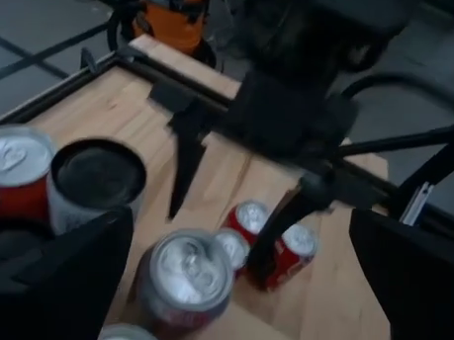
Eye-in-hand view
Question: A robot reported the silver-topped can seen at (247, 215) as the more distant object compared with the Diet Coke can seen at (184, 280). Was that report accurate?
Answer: yes

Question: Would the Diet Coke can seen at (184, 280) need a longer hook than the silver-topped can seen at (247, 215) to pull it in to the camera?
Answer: no

